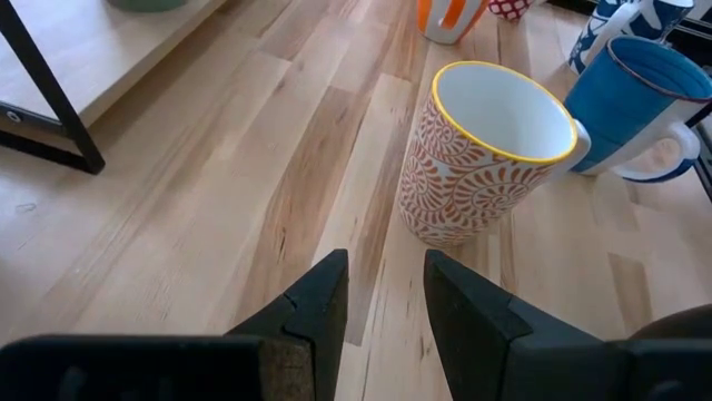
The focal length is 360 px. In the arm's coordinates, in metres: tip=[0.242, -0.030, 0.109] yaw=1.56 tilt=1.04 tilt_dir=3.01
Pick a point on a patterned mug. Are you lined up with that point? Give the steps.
Patterned mug: pixel (517, 128)
Spot straight below the gripper: (335, 372)
Error right in the picture ≈ 0.104 m
Error up in the picture ≈ 0.132 m
Picture right, in the arm's axes = (cos(yaw), sin(yaw)) = (cos(1.56), sin(1.56)) = (0.011, 1.000)
Picture up, in the arm's axes = (-sin(yaw), cos(yaw)) = (-1.000, 0.011)
Move = error right · picture right + error up · picture up = 0.104 · (0.011, 1.000) + 0.132 · (-1.000, 0.011) = (-0.131, 0.105) m
Goal = tip + move = (0.242, -0.030) + (-0.131, 0.105) = (0.111, 0.075) m
Length of the move = √((-0.131)² + 0.105²) = 0.168 m
Lined up (within 0.02 m)? 0.168 ≥ 0.02, so no
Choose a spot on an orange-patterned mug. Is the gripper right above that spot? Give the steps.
Orange-patterned mug: pixel (441, 28)
Spot straight below the gripper: (335, 372)
Error right in the picture ≈ 0.105 m
Error up in the picture ≈ 0.368 m
Picture right, in the arm's axes = (cos(yaw), sin(yaw)) = (cos(1.56), sin(1.56)) = (0.011, 1.000)
Picture up, in the arm's axes = (-sin(yaw), cos(yaw)) = (-1.000, 0.011)
Move = error right · picture right + error up · picture up = 0.105 · (0.011, 1.000) + 0.368 · (-1.000, 0.011) = (-0.367, 0.109) m
Goal = tip + move = (0.242, -0.030) + (-0.367, 0.109) = (-0.125, 0.079) m
Length of the move = √((-0.367)² + 0.109²) = 0.383 m
Lined up (within 0.02 m)? 0.383 ≥ 0.02, so no
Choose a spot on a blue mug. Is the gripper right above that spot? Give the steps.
Blue mug: pixel (641, 89)
Spot straight below the gripper: (335, 372)
Error right in the picture ≈ 0.208 m
Error up in the picture ≈ 0.178 m
Picture right, in the arm's axes = (cos(yaw), sin(yaw)) = (cos(1.56), sin(1.56)) = (0.011, 1.000)
Picture up, in the arm's axes = (-sin(yaw), cos(yaw)) = (-1.000, 0.011)
Move = error right · picture right + error up · picture up = 0.208 · (0.011, 1.000) + 0.178 · (-1.000, 0.011) = (-0.176, 0.210) m
Goal = tip + move = (0.242, -0.030) + (-0.176, 0.210) = (0.066, 0.180) m
Length of the move = √((-0.176)² + 0.210²) = 0.274 m
Lined up (within 0.02 m)? 0.274 ≥ 0.02, so no
